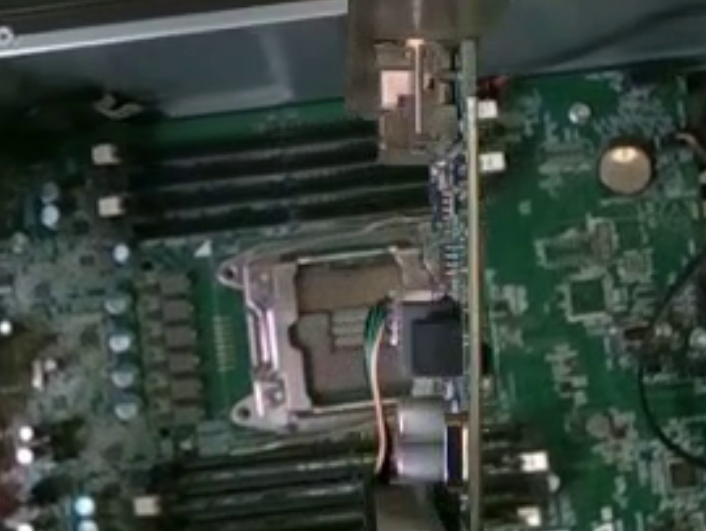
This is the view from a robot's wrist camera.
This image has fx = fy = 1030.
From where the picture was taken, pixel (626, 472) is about 40 cm away.
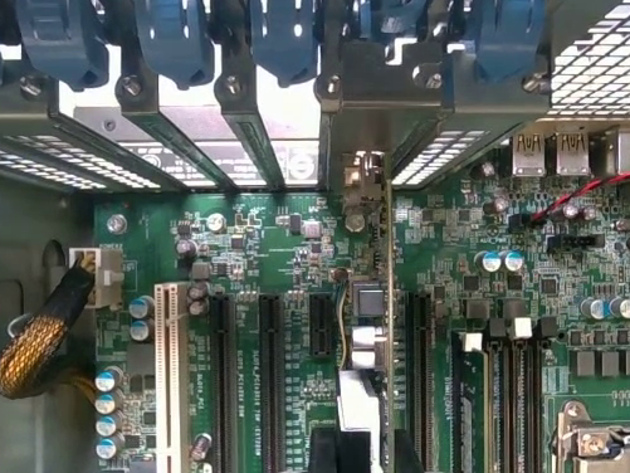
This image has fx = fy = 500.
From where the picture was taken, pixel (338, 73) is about 10 cm away.
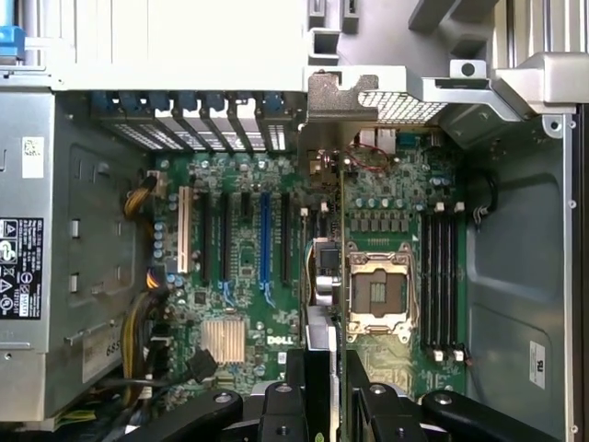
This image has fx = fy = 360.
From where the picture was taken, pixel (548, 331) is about 25 cm away.
